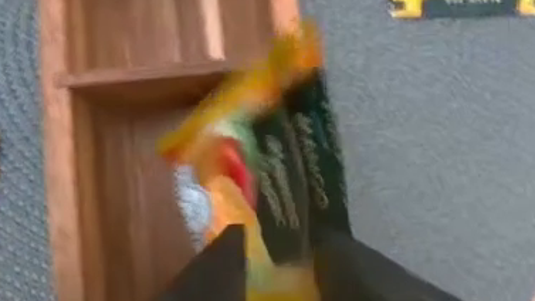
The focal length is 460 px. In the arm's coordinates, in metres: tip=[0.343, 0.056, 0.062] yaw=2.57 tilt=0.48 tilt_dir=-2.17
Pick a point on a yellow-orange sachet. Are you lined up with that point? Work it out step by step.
Yellow-orange sachet: pixel (260, 178)
Where the gripper would land: (281, 242)
Offset right in the picture ≈ -0.006 m
Offset up in the picture ≈ 0.016 m
Picture right, in the arm's axes = (cos(yaw), sin(yaw)) = (cos(2.57), sin(2.57)) = (-0.841, 0.541)
Picture up, in the arm's axes = (-sin(yaw), cos(yaw)) = (-0.541, -0.841)
Move = offset right × picture right + offset up × picture up = -0.006 × (-0.841, 0.541) + 0.016 × (-0.541, -0.841) = (-0.004, -0.017) m
Goal = tip + move = (0.343, 0.056) + (-0.004, -0.017) = (0.339, 0.039) m
Length of the move = √((-0.004)² + (-0.017)²) = 0.017 m
Lined up (within 0.02 m)? 0.017 < 0.02, so yes
